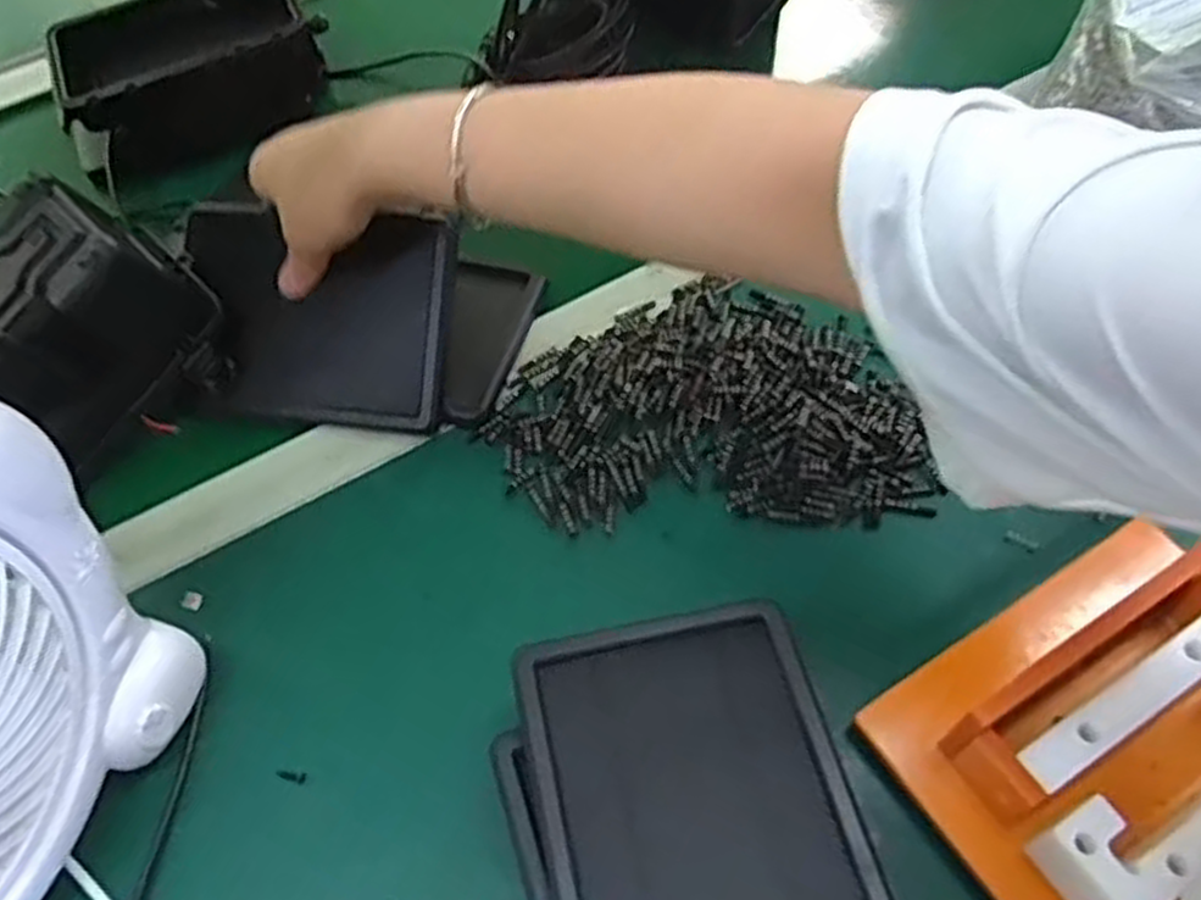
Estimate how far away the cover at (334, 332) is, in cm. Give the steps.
Edge pixels: (185, 255), (456, 255)
Actual span ≈ 14.8 cm
Span in the image = 456 - 185 = 271 px
Focal length ≈ 930 px
Depth = focal length · actual span / span in the image = 930 · 14.8 / 271 = 50.8 cm
